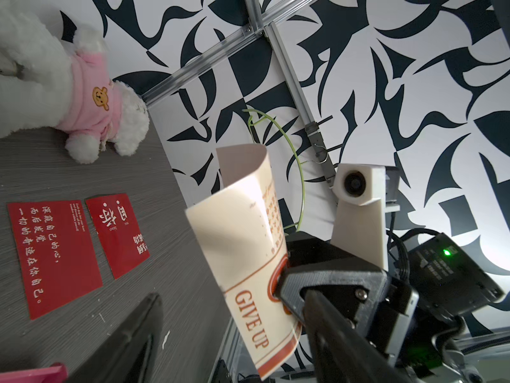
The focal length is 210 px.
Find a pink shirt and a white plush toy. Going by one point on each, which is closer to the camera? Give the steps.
Pink shirt: at (93, 116), depth ~ 38.2 cm
White plush toy: at (65, 94), depth ~ 33.8 cm
Compare the depths: 33.8 < 38.2
Closer: white plush toy
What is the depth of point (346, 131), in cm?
61.6
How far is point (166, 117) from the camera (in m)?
0.766
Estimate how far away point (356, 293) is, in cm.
15.0
